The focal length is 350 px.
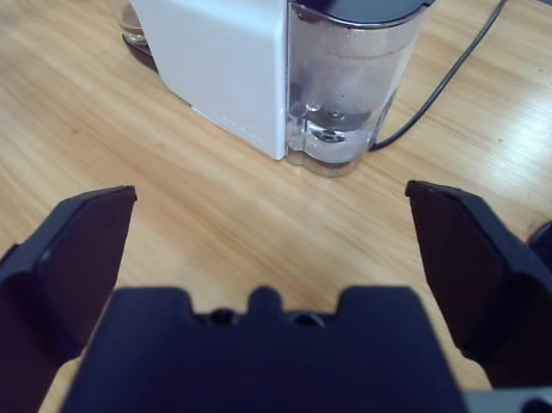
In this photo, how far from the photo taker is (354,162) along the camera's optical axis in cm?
34.0

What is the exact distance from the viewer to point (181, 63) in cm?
34.3

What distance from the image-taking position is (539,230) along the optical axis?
321mm

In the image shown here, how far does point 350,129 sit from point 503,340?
23.1cm

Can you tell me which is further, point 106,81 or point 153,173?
point 106,81

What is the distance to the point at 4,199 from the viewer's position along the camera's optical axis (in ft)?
1.13

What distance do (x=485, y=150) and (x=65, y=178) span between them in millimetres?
427

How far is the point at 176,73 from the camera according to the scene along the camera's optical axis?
0.36 m

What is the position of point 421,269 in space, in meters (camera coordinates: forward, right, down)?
(0.305, 0.124, 0.054)

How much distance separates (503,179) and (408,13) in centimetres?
21.9

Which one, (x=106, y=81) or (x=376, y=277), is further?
(x=106, y=81)

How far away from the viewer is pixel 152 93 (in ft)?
1.34

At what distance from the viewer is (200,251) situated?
0.32 meters

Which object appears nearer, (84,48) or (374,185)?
(374,185)

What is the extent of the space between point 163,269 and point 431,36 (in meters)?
0.42

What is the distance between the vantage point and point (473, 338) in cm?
8.4

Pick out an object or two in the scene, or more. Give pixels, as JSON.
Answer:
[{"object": "clear water tank", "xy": [355, 51]}]

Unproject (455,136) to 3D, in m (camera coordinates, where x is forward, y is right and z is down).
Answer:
(0.373, 0.187, -0.073)
